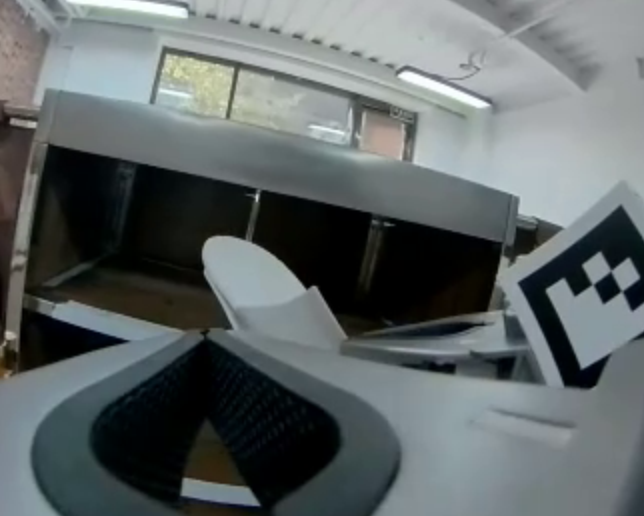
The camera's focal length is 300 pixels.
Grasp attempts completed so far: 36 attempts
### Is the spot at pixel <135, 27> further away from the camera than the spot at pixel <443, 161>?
no

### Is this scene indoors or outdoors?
Indoors, in a room

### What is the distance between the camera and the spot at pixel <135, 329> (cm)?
approximately 39 centimeters

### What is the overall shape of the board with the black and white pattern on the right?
Square, tilted on a corner

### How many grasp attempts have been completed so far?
So far, 36 grasp attempts have been completed.

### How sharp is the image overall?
Rather soft and slightly blurry

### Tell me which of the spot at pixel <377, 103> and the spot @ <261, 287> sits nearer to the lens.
the spot @ <261, 287>

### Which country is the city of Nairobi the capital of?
Nairobi is the capital of Kenya.

